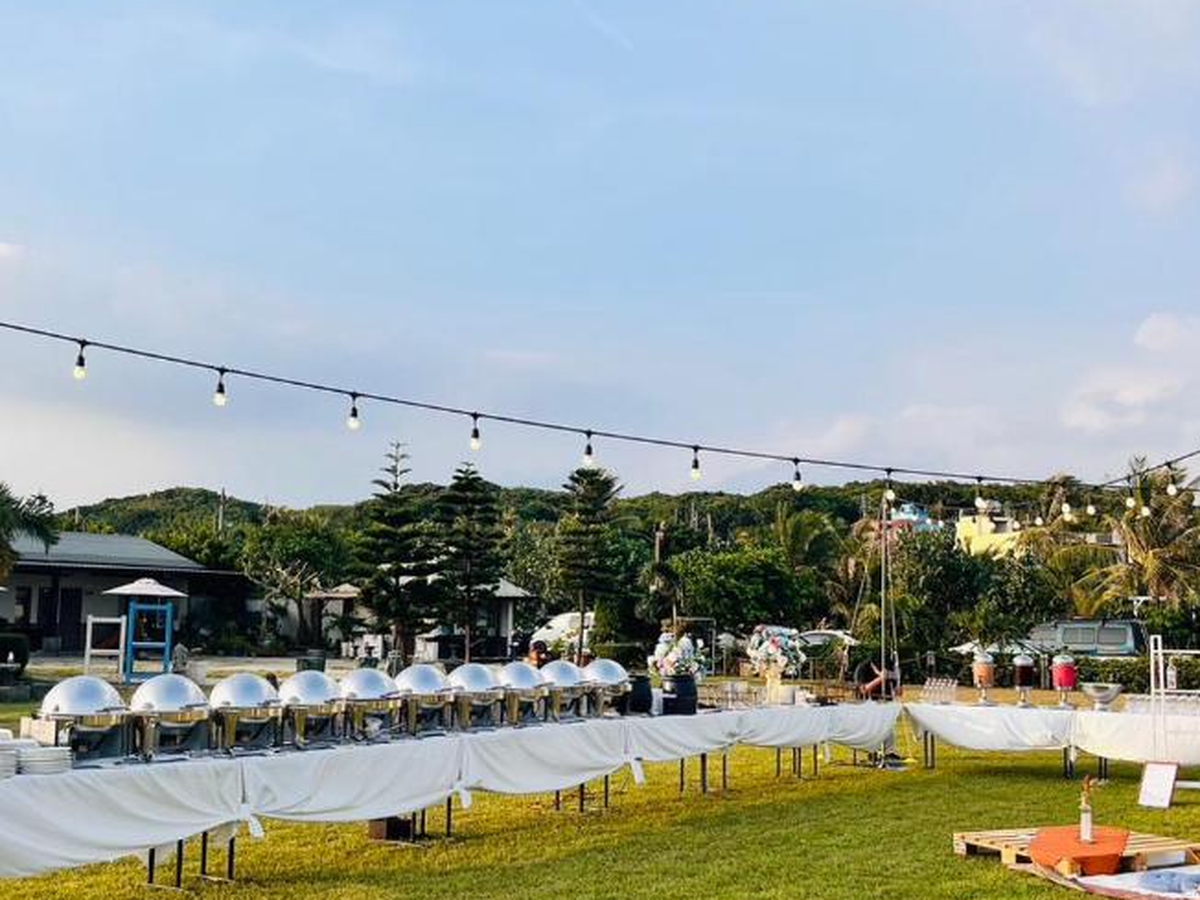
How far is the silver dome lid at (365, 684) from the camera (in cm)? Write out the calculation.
Edges: (340, 686), (397, 686)
Actual size ≈ 33.7 cm
Apparent size = 397 - 340 = 57 px
Focal length ≈ 1290 px
Distance from the camera = focal length · actual size / apparent size = 1290 · 33.7 / 57 = 762.7 cm
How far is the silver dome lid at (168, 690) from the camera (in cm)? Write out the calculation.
Edges: (129, 704), (205, 694)
Actual size ≈ 38.3 cm
Apparent size = √((205 - 129)² + (704 - 694)²) = 77 px
Distance from the camera = focal length · actual size / apparent size = 1290 · 38.3 / 77 = 641.6 cm
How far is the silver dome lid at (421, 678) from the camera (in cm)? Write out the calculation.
Edges: (393, 681), (447, 678)
Actual size ≈ 33.4 cm
Apparent size = √((447 - 393)² + (681 - 678)²) = 54 px
Distance from the camera = focal length · actual size / apparent size = 1290 · 33.4 / 54 = 797.9 cm
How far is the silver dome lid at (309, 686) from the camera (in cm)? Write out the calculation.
Edges: (278, 691), (338, 687)
Actual size ≈ 34.1 cm
Apparent size = √((338 - 278)² + (691 - 687)²) = 60 px
Distance from the camera = focal length · actual size / apparent size = 1290 · 34.1 / 60 = 733.1 cm
